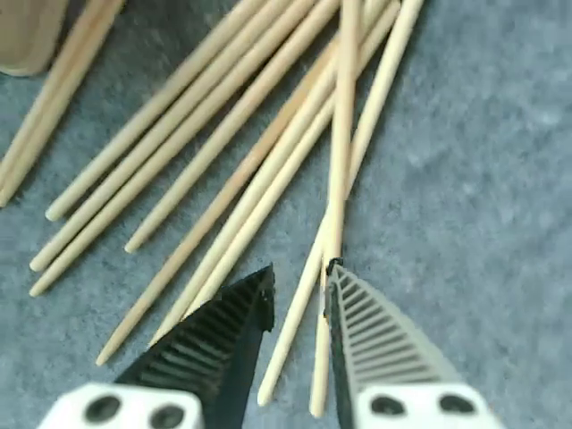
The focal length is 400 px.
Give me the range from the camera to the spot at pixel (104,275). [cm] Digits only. 18.2
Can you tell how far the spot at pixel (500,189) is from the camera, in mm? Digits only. 139
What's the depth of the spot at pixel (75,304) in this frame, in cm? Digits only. 19.0
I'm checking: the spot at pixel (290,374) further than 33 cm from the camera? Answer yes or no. no
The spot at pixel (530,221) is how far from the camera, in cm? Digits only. 13.9
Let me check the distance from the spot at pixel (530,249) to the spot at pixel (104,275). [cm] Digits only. 17.3
